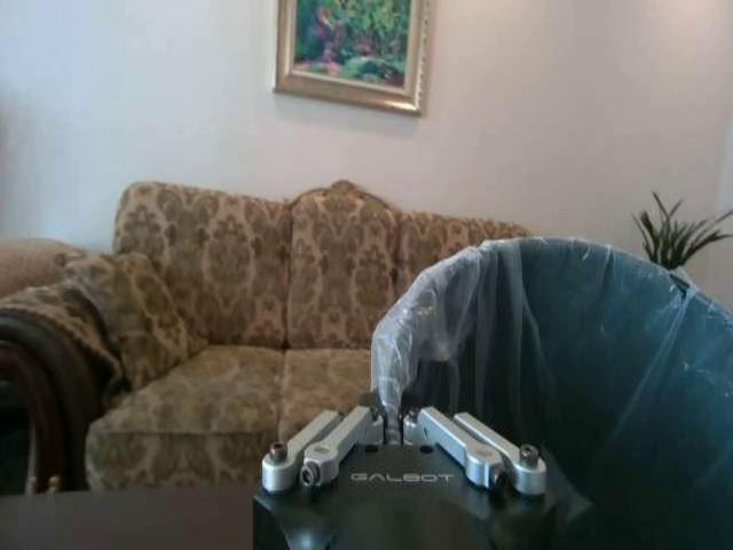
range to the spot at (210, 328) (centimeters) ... 164
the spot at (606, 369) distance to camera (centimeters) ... 29
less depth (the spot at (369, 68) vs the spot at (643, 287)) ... spot at (643, 287)
